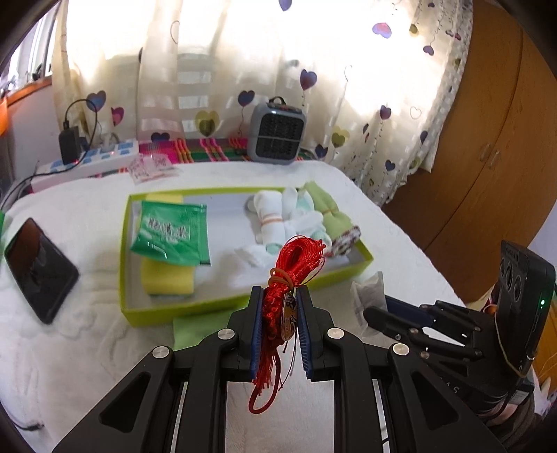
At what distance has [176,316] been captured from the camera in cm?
15.1

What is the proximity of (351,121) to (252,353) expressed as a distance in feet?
2.394

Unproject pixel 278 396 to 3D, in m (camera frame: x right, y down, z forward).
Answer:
(0.001, 0.136, 0.146)

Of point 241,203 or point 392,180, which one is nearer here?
point 241,203

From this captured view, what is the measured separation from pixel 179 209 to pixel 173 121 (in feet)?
1.079

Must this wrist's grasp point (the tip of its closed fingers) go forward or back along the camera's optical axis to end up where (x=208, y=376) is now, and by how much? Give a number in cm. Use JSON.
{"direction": "back", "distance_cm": 7.5}

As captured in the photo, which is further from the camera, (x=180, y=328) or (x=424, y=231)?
(x=424, y=231)

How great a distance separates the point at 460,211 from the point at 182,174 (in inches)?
41.26

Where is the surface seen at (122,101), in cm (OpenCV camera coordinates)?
(-32.9, -28.6, 29.6)

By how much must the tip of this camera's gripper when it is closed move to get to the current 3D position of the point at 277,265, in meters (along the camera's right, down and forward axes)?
(0.000, -0.017, 0.003)

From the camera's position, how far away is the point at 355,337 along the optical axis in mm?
74

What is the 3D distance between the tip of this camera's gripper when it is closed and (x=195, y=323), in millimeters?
76

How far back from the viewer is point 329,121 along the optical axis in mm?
533

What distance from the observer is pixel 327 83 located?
46.2 centimetres

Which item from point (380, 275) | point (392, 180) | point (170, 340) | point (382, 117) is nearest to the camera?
point (170, 340)

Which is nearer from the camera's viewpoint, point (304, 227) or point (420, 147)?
point (304, 227)

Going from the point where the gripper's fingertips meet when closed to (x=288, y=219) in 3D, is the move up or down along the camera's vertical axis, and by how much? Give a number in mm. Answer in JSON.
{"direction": "up", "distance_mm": 57}

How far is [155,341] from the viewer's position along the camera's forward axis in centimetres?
14.8

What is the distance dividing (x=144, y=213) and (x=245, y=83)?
396 mm

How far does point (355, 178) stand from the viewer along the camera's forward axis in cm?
94.0

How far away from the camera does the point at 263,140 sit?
40.7 cm

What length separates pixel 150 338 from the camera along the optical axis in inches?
5.82

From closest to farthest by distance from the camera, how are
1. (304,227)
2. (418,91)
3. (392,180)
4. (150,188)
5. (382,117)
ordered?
(304,227) → (150,188) → (418,91) → (382,117) → (392,180)

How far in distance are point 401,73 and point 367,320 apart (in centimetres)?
89.9

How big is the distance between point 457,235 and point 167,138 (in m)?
1.153

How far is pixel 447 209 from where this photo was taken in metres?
0.754

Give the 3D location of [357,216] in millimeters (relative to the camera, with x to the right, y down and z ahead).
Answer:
(149, -37, 384)
